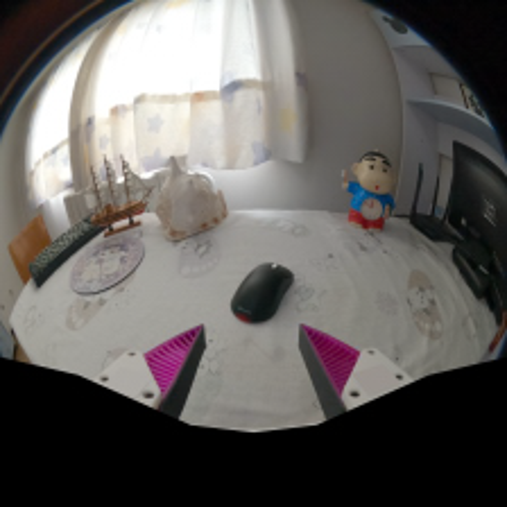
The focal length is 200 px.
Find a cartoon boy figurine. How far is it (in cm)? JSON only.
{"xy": [372, 202], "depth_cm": 45.0}
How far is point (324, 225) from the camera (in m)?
0.515
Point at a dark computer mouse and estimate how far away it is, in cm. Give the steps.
Pixel: (259, 297)
Edges: (243, 282), (279, 302)
Size in pixels = sqrt((279 - 243)^2 + (302 - 282)^2) = 41 px
Real size: about 6.0 cm
Depth = focal length * real size / size in pixels = 200 * 6.0 / 41 = 29.3 cm
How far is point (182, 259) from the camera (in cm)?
39.1
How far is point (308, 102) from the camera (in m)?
0.572
